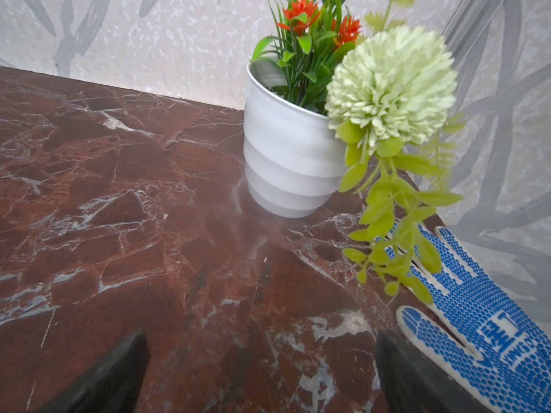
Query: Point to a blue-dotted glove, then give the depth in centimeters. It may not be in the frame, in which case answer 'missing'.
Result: column 495, row 322, 22.0 centimeters
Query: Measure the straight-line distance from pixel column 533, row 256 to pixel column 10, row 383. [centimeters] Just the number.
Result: 47.3
